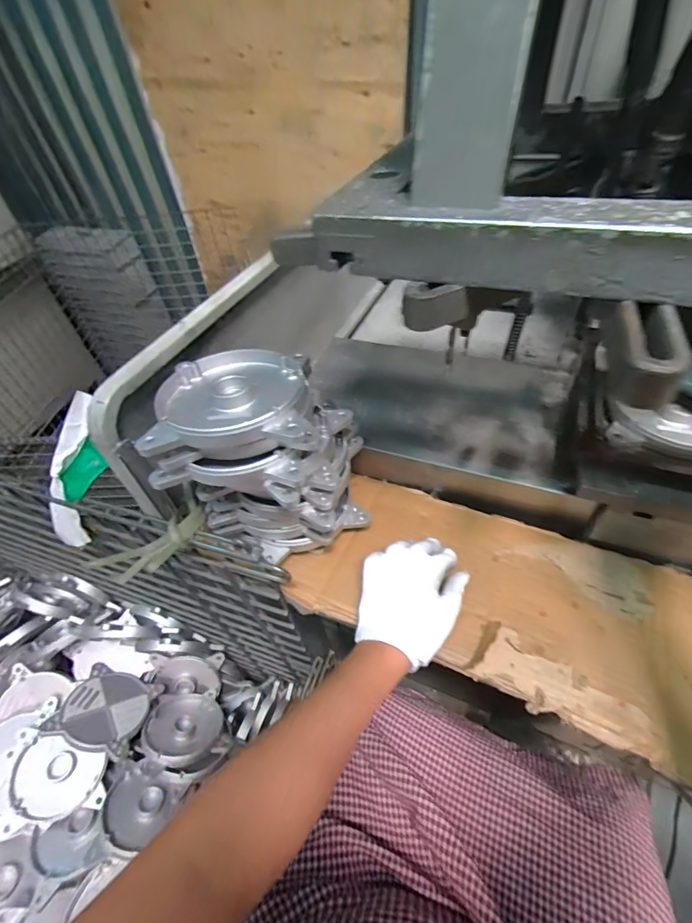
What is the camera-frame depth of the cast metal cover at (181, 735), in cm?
74.7
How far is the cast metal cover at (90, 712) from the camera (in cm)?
73.4
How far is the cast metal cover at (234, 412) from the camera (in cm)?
40.0
